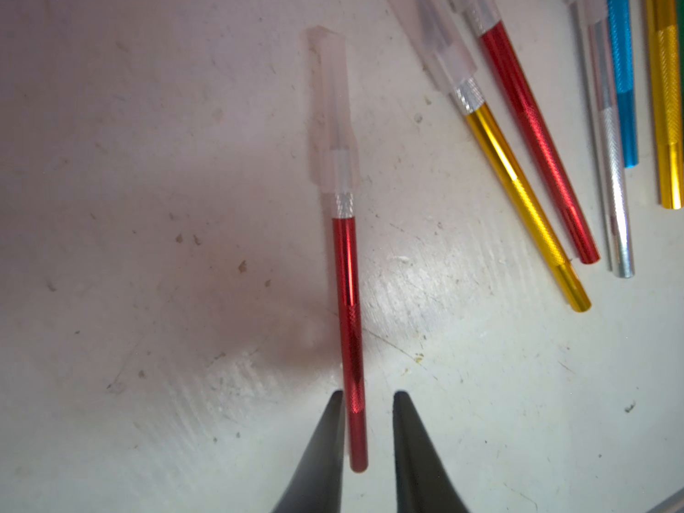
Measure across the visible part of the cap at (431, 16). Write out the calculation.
Physical size ≈ 1.5 cm
Endpoints: (405, 31), (447, 8)
Apparent size = sqrt((447 - 405)^2 + (31 - 8)^2) = 48 px
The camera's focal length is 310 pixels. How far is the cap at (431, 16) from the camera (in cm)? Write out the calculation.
Distance = focal length * physical size / apparent size = 310 * 1.5 / 48 = 9.7 cm
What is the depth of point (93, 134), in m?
0.085
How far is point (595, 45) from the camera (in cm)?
10.7
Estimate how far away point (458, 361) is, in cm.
12.7
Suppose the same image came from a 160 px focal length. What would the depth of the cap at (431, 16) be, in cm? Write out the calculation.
Distance = focal length * physical size / apparent size = 160 * 1.5 / 48 = 5.0 cm
